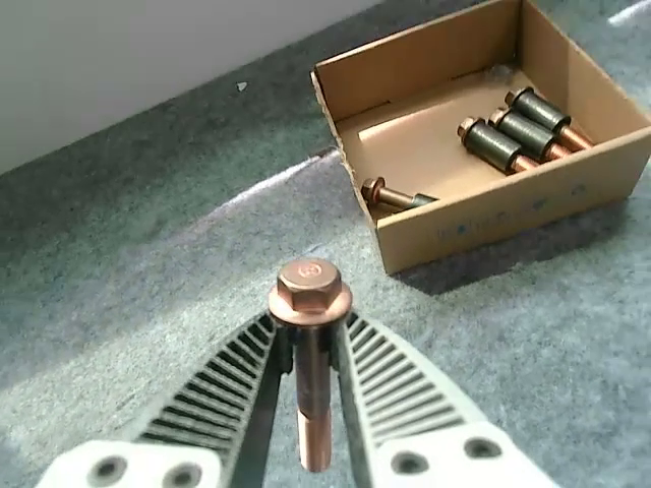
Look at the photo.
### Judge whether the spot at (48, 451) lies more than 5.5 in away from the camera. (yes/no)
Yes

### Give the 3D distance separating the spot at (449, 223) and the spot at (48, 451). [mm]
265 mm

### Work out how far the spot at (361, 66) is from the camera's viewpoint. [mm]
332 mm

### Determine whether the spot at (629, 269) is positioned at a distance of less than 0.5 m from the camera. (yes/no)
Yes

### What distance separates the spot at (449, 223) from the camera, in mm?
248 mm

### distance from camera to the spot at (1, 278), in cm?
36 cm

